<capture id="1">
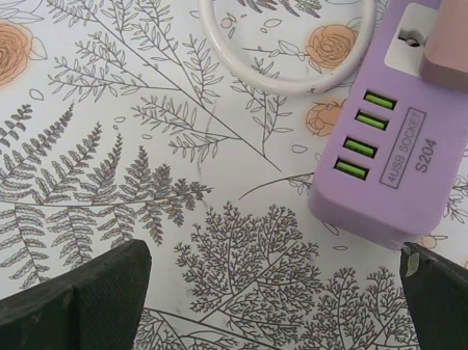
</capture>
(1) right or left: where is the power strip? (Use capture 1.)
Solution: Right.
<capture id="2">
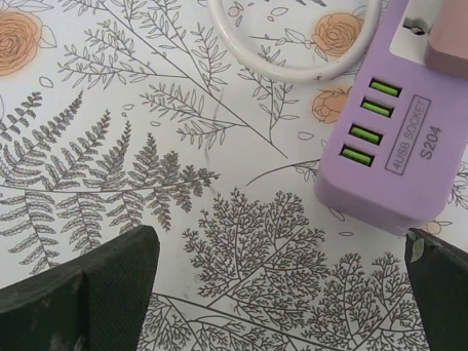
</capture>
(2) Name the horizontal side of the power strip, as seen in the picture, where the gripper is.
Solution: Left.
